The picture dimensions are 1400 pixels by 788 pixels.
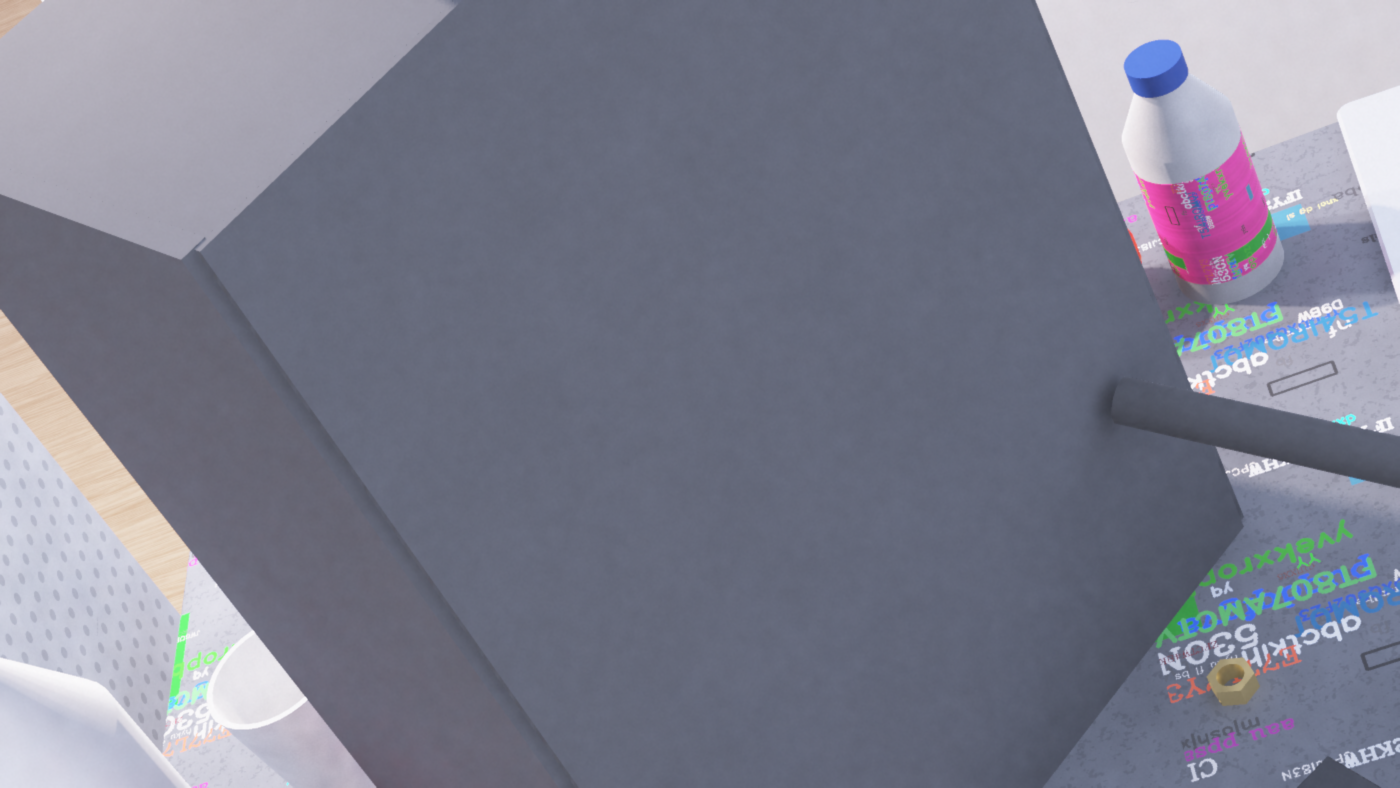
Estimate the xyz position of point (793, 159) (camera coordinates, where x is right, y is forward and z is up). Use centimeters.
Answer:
(3.6, 98.5, 8.9)

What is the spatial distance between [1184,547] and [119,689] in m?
0.663

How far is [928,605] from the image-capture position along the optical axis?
110.4cm

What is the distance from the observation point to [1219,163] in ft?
4.319

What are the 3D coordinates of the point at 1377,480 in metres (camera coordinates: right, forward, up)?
(0.285, 1.091, -0.036)

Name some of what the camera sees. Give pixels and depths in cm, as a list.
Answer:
- nut (1231, 672): 119.0 cm

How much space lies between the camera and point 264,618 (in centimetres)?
110.3

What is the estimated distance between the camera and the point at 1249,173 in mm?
1336

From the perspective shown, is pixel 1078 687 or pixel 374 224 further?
pixel 1078 687

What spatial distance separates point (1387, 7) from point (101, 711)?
1.044 metres

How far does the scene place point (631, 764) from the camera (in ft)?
3.288

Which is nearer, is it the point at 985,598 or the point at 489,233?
the point at 489,233

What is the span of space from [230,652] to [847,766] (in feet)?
1.343

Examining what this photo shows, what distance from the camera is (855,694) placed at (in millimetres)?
1085

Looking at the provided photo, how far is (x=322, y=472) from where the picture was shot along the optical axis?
88.3 centimetres

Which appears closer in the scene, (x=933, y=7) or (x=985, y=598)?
(x=933, y=7)

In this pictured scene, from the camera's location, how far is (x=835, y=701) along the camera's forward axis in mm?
1077
